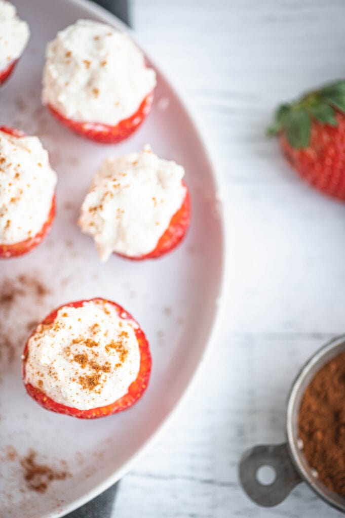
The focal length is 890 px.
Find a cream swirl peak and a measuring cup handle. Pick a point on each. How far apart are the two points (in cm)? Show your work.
Cream swirl peak: pixel (94, 74), depth ≈ 28.6 cm
Measuring cup handle: pixel (278, 467), depth ≈ 29.1 cm
Gap in the image plane ≈ 14.0 cm
Depth gap = 29.1 - 28.6 = 0.5 cm
Distance = √(gap in the image plane² + depth gap²) = √(14.0² + 0.5²) = 14.0 cm
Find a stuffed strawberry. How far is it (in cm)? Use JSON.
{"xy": [86, 360], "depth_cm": 27.1}
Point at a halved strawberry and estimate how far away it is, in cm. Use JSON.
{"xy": [117, 404], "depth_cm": 27.7}
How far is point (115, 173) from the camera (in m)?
0.29
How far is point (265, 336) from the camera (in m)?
0.31
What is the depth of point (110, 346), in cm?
27.2
